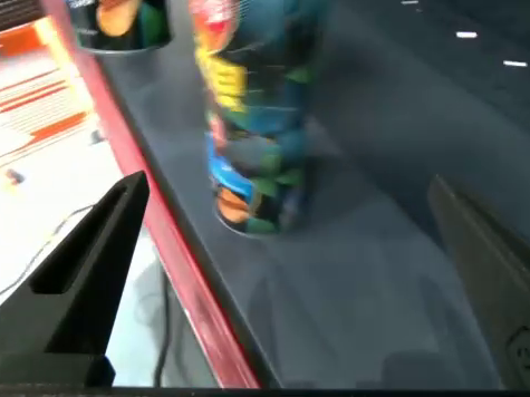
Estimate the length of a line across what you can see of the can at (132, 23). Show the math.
Actual size ≈ 6.4 cm
Edges: (71, 23), (167, 23)
Size in pixels = 167 - 71 = 96 px
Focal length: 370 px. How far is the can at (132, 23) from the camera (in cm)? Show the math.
Depth = focal length · actual size / size in pixels = 370 · 6.4 / 96 = 24.7 cm
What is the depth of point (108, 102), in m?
0.349
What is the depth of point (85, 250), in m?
0.090
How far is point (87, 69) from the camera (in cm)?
38.6
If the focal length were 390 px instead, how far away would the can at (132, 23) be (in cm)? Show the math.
Depth = focal length · actual size / size in pixels = 390 · 6.4 / 96 = 26.0 cm
